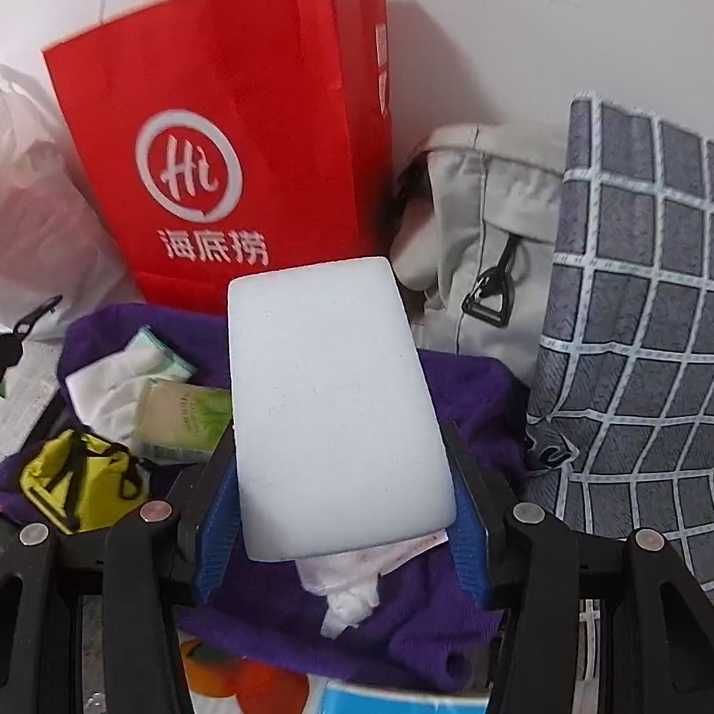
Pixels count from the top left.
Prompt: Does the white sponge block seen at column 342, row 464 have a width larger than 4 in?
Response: nope

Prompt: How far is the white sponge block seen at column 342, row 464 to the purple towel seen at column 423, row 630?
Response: ~0.155 m

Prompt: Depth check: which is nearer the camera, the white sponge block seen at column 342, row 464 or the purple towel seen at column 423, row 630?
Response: the white sponge block

